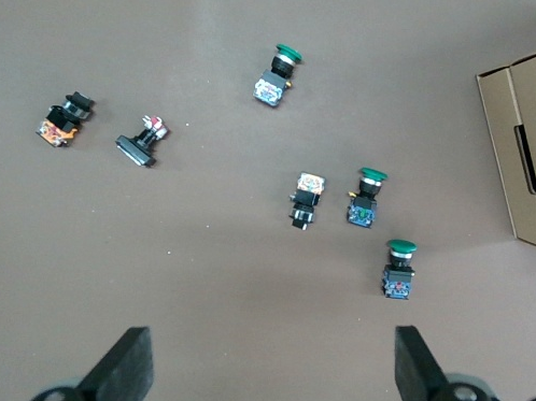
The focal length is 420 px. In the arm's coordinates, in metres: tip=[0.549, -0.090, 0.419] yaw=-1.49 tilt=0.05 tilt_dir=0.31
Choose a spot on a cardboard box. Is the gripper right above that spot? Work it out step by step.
Cardboard box: pixel (526, 92)
Where the gripper would land: (294, 213)
Offset right in the picture ~ 0.273 m
Offset up in the picture ~ 0.146 m
Picture right, in the arm's axes = (cos(yaw), sin(yaw)) = (cos(-1.49), sin(-1.49)) = (0.081, -0.997)
Picture up, in the arm's axes = (-sin(yaw), cos(yaw)) = (0.997, 0.081)
Move = offset right * picture right + offset up * picture up = 0.273 * (0.081, -0.997) + 0.146 * (0.997, 0.081) = (0.168, -0.260) m
New position = tip + move = (0.549, -0.090) + (0.168, -0.260) = (0.717, -0.350) m
Length of the move = sqrt(0.168**2 + (-0.260)**2) = 0.310 m
Lined up (within 0.02 m)? 0.310 >= 0.02, so no
